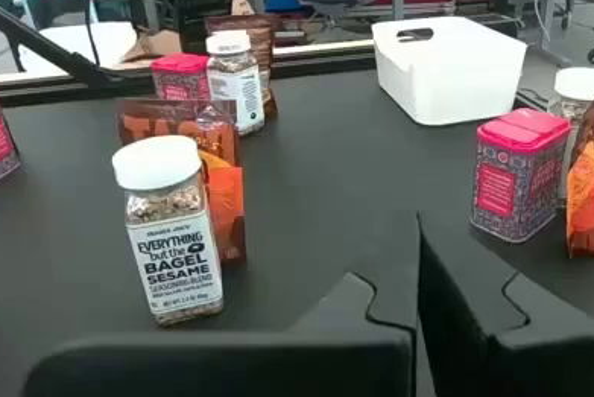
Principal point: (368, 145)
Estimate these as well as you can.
Q1. Starting at the gripper's fingertips, how far do you go along each camera axis (x right, y down, z forward) to get to the jar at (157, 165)? Answer in centimeters as x, y, z.
A1. (-12.6, -0.7, 15.6)

